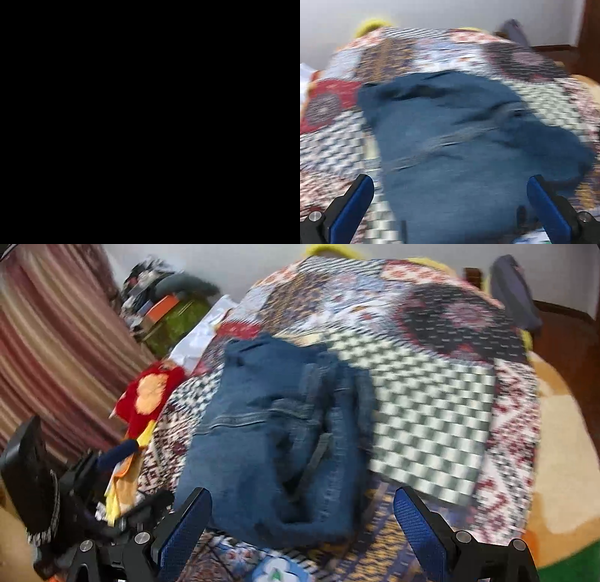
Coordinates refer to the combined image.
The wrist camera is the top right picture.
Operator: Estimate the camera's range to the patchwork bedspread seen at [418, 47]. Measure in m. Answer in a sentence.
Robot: Seen from the camera, the patchwork bedspread seen at [418, 47] lies at a depth of 0.565 meters.
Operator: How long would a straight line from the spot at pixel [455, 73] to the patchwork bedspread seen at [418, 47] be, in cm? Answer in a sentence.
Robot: The segment joining the spot at pixel [455, 73] and the patchwork bedspread seen at [418, 47] has a length of 36.8 centimeters.
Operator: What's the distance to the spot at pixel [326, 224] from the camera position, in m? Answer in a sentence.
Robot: From the lens, the spot at pixel [326, 224] is about 0.059 meters away.
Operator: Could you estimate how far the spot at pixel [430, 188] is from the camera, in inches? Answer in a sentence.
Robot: In camera coordinates, the spot at pixel [430, 188] has a depth of 7.1 inches.
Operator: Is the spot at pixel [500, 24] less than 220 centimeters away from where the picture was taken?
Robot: yep
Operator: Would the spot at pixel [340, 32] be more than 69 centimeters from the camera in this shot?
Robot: yep
